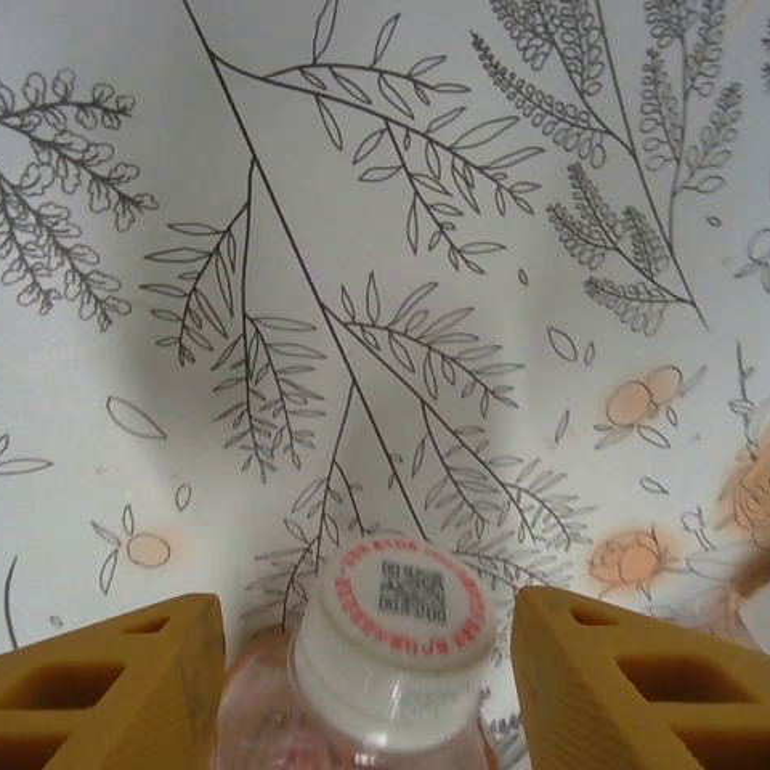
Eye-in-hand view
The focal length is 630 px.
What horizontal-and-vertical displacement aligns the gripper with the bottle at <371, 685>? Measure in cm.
0.0 cm right; 0.2 cm down
